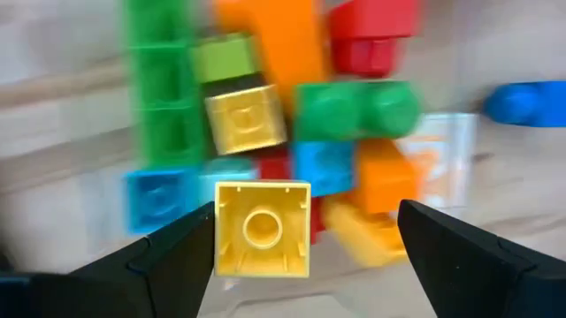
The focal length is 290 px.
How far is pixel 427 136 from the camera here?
20.2 cm

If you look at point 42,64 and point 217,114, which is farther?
point 42,64

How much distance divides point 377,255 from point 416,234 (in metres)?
0.059

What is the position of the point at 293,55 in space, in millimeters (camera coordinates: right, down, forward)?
(4, -56, 150)

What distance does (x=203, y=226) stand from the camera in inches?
3.48

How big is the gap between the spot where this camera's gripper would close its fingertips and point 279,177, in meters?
0.053

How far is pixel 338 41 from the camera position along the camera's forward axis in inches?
5.92

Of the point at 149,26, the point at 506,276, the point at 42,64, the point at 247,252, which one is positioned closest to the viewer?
the point at 506,276

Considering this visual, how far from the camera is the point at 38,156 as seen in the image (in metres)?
0.194

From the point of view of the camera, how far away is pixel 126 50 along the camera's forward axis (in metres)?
0.184

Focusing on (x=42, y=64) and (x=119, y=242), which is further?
(x=119, y=242)

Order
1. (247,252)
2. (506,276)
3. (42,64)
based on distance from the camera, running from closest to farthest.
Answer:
(506,276) < (247,252) < (42,64)

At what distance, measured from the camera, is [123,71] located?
0.615 ft

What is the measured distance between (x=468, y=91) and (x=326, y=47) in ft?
0.436

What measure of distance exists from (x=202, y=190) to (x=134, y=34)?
8.5 centimetres

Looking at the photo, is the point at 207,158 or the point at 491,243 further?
the point at 207,158

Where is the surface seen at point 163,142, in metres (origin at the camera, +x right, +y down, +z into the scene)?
(-0.066, -0.010, 0.155)

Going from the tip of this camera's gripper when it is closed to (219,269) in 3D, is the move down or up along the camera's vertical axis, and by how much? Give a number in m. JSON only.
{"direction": "down", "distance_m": 0.018}

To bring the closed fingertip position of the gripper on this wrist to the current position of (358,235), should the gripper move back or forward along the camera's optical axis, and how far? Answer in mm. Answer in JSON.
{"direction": "forward", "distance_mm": 47}

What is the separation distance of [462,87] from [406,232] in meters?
0.169

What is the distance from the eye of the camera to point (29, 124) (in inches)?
7.41

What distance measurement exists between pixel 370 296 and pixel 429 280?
185mm

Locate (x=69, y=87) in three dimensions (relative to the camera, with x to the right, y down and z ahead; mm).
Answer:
(-142, -48, 186)

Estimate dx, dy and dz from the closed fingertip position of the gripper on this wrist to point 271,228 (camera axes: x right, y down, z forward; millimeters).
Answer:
(-15, 6, -3)

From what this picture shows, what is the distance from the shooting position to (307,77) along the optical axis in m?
0.153

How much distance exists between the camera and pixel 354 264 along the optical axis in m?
0.242

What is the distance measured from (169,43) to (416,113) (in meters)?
0.129
